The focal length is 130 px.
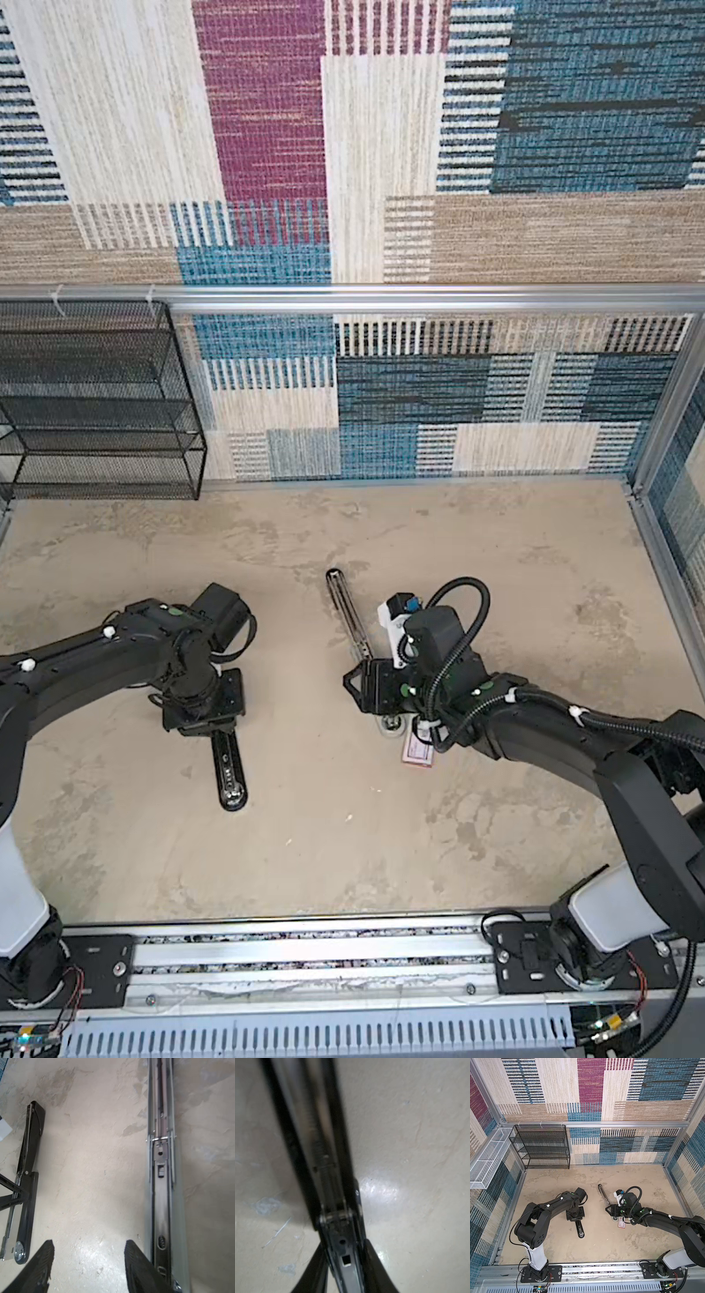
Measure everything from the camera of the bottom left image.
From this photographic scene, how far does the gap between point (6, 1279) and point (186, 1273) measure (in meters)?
0.29

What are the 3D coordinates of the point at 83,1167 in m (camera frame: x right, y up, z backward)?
(-0.052, 0.011, -0.194)

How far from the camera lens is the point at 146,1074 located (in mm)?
185

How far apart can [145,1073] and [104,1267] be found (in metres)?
0.24

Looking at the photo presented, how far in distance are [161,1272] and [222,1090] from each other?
16.9 centimetres

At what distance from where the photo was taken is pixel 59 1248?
18.2 cm

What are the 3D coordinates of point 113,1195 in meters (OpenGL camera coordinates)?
(-0.006, -0.024, -0.169)

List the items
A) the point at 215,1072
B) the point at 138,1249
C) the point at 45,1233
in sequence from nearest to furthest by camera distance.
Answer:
the point at 138,1249 → the point at 215,1072 → the point at 45,1233

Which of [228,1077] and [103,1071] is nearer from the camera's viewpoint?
[228,1077]

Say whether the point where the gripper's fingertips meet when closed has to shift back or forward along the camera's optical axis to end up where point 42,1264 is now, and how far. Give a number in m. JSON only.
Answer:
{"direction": "back", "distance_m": 0.025}

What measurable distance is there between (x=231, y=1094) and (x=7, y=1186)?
0.28 meters

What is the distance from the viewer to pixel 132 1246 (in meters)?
0.09

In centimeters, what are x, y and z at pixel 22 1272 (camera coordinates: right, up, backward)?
(-4.6, -4.5, -5.7)

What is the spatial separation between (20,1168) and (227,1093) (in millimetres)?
301

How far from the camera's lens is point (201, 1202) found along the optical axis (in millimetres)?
139

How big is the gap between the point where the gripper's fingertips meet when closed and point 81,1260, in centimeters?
9.6

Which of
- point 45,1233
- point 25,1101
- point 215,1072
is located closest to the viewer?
point 215,1072

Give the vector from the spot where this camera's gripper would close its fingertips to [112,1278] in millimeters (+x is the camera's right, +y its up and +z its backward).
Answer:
(15, -59, -59)

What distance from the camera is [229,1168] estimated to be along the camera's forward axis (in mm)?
138

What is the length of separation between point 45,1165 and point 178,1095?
221 mm

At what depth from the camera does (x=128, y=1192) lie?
0.16 meters

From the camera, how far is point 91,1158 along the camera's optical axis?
192mm

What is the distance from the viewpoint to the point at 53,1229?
19.3 cm

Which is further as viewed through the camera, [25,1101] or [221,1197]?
[25,1101]

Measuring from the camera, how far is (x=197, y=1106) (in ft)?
0.51

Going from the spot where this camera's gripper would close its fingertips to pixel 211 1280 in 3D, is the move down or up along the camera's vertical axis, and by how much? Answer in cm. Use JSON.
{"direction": "down", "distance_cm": 3.0}

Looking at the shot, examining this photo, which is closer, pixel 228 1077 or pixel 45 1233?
pixel 228 1077
